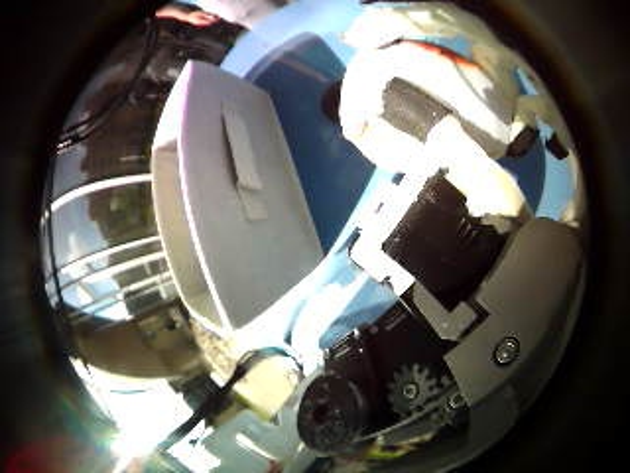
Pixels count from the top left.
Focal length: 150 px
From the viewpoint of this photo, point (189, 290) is 22.2 cm away.
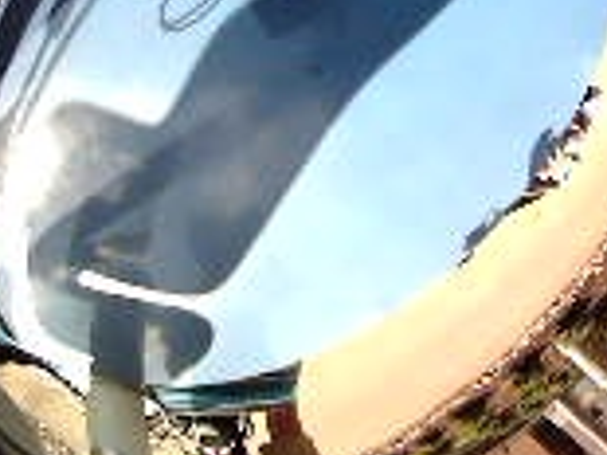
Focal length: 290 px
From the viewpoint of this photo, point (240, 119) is 16.7 cm away.
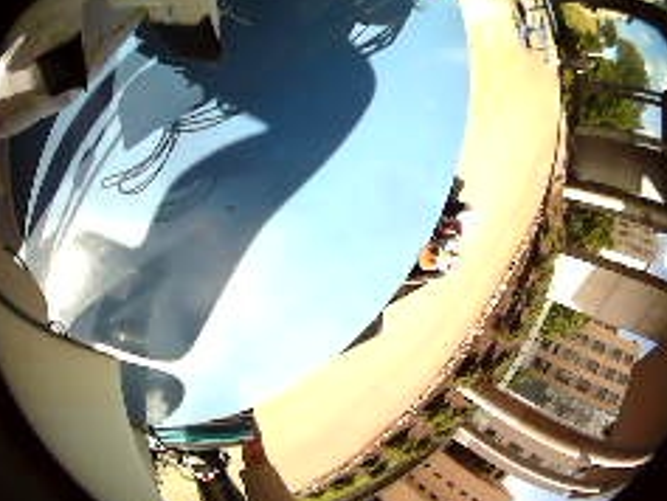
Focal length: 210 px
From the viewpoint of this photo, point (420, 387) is 321.5 cm away.
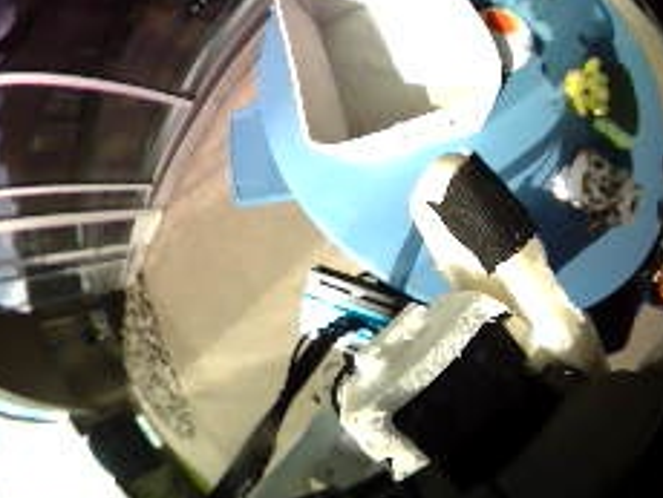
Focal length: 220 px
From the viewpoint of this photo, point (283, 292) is 151.8 cm away.
